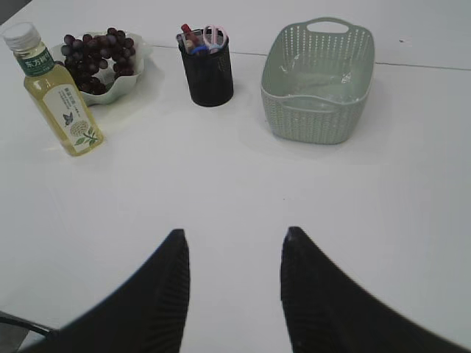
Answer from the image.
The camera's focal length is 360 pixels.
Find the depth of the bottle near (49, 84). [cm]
49.1 centimeters.
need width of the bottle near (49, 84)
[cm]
5.8 centimeters.
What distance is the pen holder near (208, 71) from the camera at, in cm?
57.7 centimeters.
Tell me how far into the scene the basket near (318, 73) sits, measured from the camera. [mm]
650 millimeters.
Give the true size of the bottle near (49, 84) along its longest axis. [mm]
202 millimeters.
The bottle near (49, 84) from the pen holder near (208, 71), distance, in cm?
22.8 centimeters.
